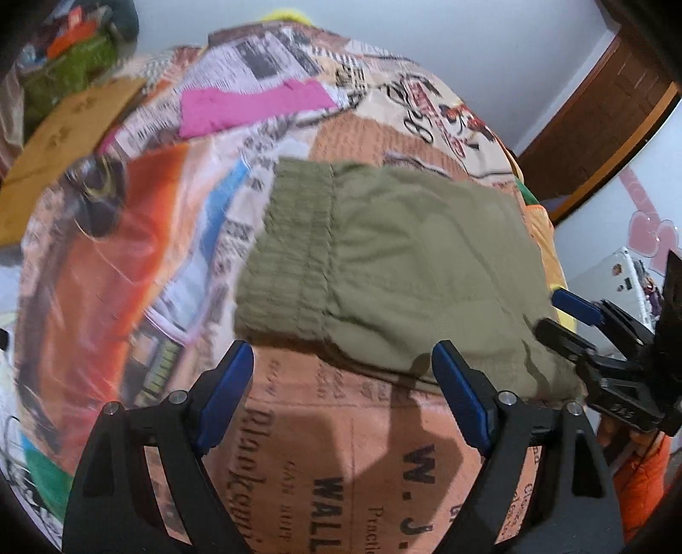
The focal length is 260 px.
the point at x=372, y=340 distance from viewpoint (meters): 0.14
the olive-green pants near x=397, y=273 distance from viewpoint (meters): 0.18
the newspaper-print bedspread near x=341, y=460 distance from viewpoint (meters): 0.11
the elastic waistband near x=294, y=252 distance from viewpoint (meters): 0.16
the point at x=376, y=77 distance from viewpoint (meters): 0.49
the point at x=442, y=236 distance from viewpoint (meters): 0.21
